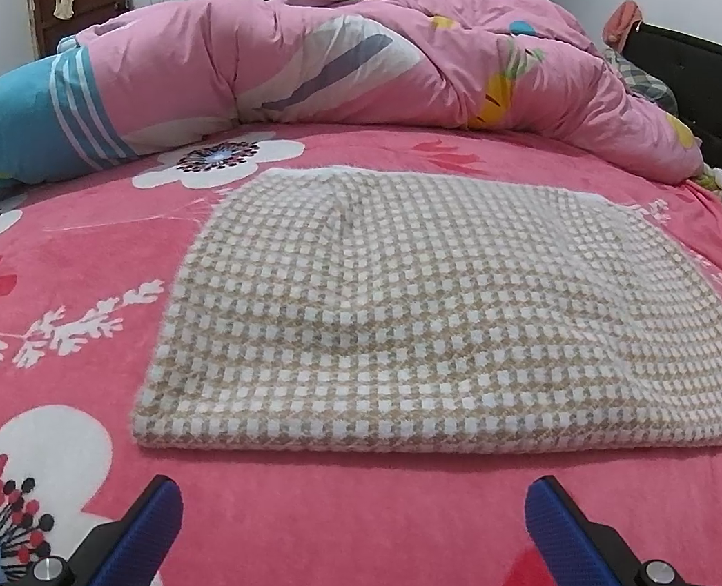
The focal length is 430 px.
please estimate depth for the folded checked garment at <444, 322>
(in m) Just the number.
=> 0.249
Find the distance between the pink floral bedspread at <362, 562> and the camera. (in m) Just the number.
=> 0.164
Which is closer to the camera if you compare the pink quilt at <384, 60> and the surface at <377, 500>?
=> surface at <377, 500>
closest to cam between the surface at <350, 83> and the surface at <468, 469>?
=> surface at <468, 469>
I want to know how far the pink quilt at <384, 60> is from the pink floral bedspread at <362, 562>. (in m) Just the number.
=> 0.695
